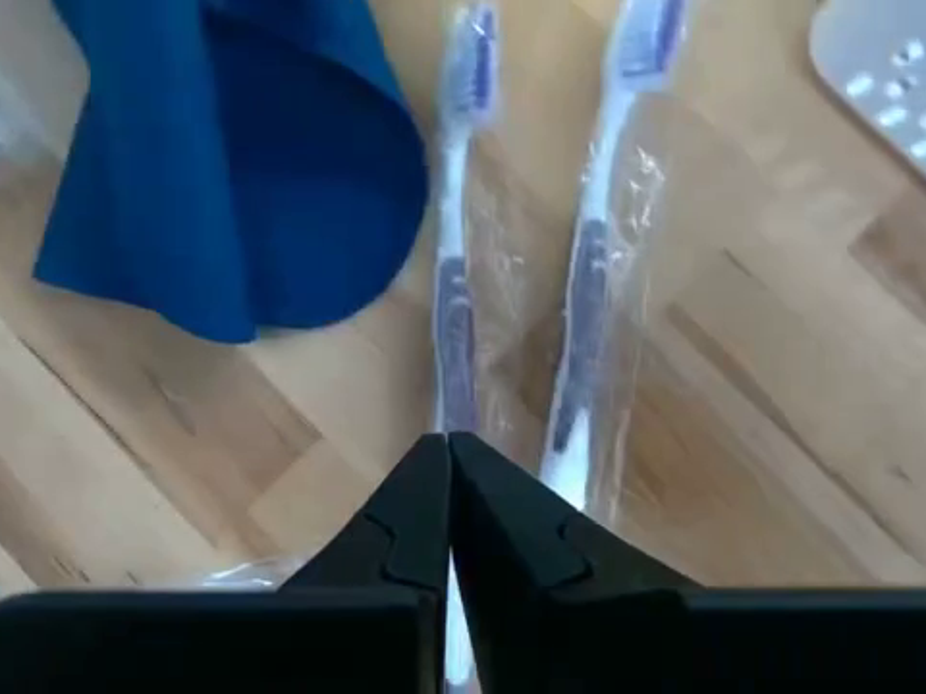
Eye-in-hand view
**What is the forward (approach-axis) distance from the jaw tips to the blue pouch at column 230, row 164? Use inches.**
3.0 inches

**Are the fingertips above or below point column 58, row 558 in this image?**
above

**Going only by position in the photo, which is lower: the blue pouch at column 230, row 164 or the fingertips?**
the fingertips

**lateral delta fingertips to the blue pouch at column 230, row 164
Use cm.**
5.5 centimeters left

